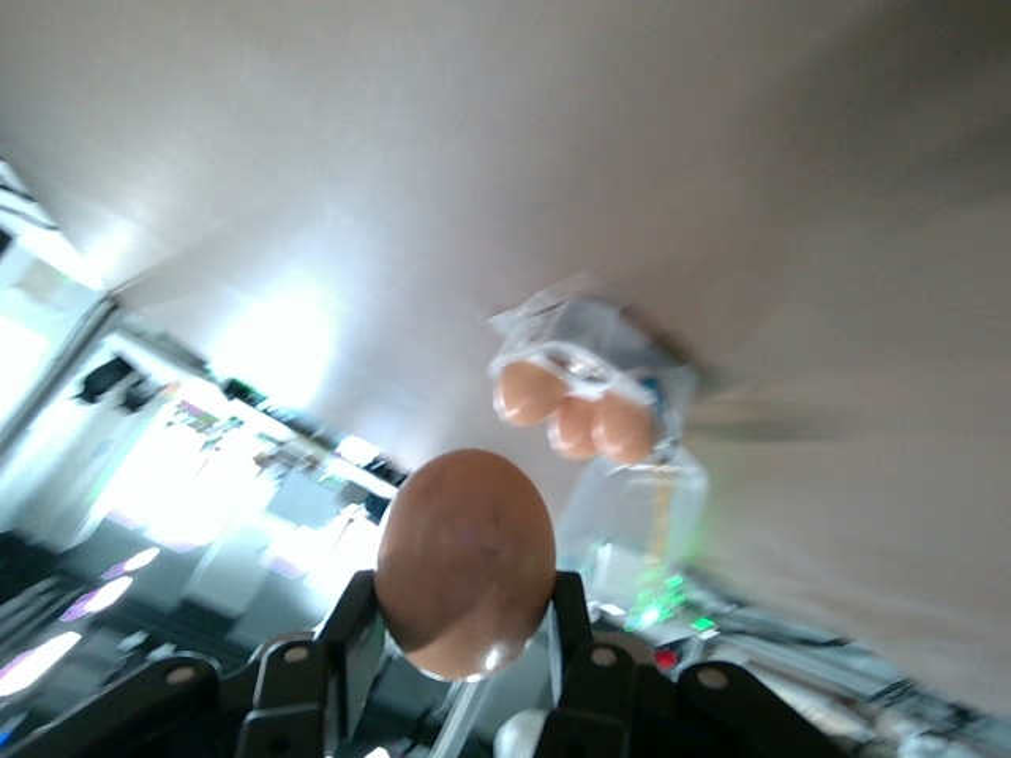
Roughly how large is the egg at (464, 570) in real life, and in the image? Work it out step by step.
True size ≈ 5.5 cm
Edge pixels: (464, 450), (464, 678)
Size in pixels = 678 - 450 = 228 px
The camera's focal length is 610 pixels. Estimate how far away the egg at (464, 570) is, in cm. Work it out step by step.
Depth = focal length * true size / size in pixels = 610 * 5.5 / 228 = 14.7 cm
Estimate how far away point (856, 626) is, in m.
0.696
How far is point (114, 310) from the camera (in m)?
1.262
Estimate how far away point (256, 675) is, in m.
0.115
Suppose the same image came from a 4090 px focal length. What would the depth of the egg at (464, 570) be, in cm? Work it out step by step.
Depth = focal length * true size / size in pixels = 4090 * 5.5 / 228 = 98.7 cm
